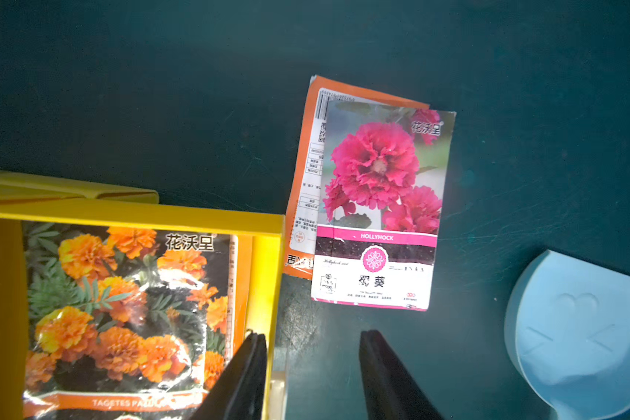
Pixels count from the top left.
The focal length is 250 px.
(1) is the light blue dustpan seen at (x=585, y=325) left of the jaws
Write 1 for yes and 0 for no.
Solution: 0
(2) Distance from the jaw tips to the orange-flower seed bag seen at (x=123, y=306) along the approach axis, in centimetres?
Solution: Estimated 4.4 centimetres.
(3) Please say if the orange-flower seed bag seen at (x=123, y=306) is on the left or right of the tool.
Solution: Should be left.
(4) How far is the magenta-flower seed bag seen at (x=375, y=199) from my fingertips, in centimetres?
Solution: 16.1 centimetres.
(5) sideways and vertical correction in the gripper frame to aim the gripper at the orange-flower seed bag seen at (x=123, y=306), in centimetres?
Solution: It's 11.3 centimetres to the left and 2.4 centimetres down in the gripper's frame.
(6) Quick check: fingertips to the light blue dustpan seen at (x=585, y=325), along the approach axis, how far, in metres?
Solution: The light blue dustpan seen at (x=585, y=325): 0.117 metres.
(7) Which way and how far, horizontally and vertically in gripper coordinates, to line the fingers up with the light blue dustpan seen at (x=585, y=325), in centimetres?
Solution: The sideways and vertical offset from the gripper's axis to the light blue dustpan seen at (x=585, y=325) is 27.6 centimetres to the right and 12.1 centimetres down.
